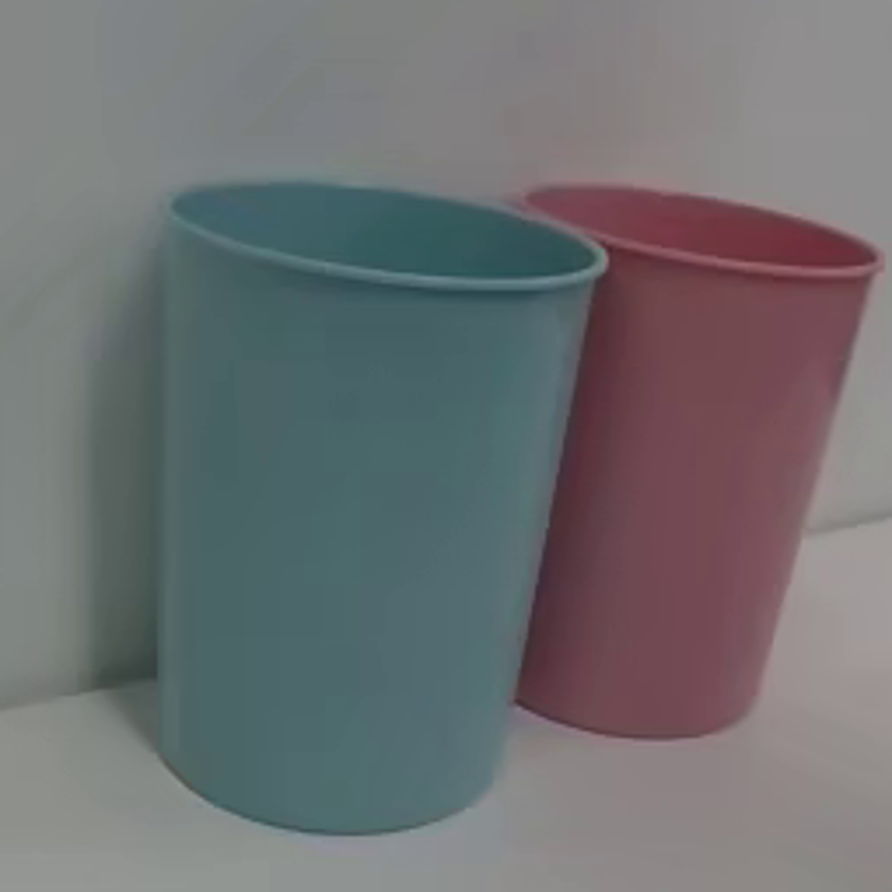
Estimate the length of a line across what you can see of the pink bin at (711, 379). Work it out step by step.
True span: about 26.5 cm
Opposite edges: (695, 733), (703, 198)
Span in the image = sqrt((703 - 695)^2 + (733 - 198)^2) = 535 px
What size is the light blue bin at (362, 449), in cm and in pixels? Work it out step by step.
True span: about 26.5 cm
Opposite edges: (299, 827), (393, 194)
Span in the image = sqrt((393 - 299)^2 + (827 - 194)^2) = 640 px
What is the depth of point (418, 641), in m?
0.509
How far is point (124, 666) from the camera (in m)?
0.624
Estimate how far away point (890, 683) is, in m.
0.724
